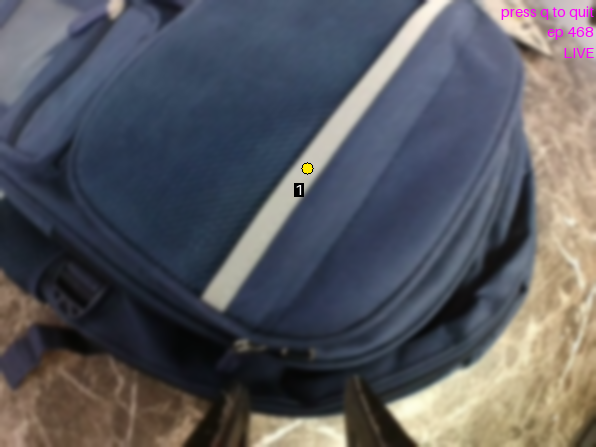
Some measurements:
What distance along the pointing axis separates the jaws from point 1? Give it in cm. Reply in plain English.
4.6 centimeters forward.

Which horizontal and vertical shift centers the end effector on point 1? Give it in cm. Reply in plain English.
Approximately 0.3 centimeters to the right and 6.0 centimeters up.

